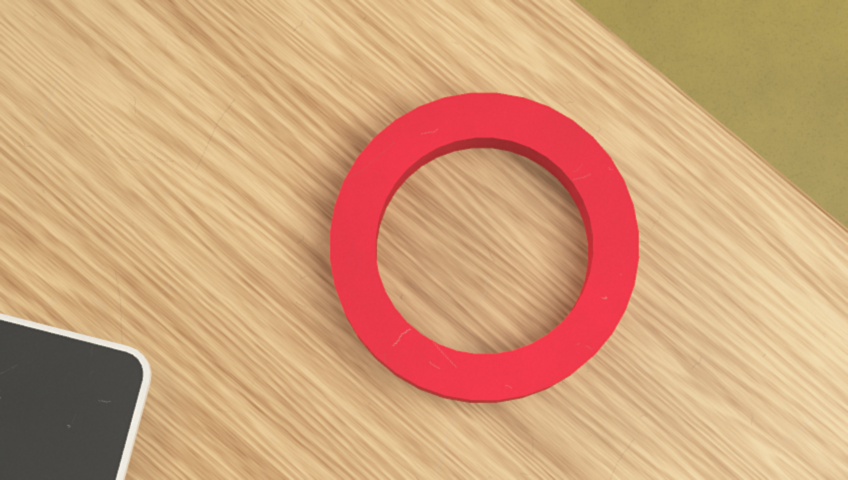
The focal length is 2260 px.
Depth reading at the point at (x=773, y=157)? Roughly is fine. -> 1692mm
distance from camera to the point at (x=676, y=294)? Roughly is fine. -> 810mm
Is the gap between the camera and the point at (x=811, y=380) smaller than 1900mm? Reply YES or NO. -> YES
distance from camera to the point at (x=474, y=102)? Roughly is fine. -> 794mm
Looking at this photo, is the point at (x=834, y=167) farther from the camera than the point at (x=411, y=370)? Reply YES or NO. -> YES
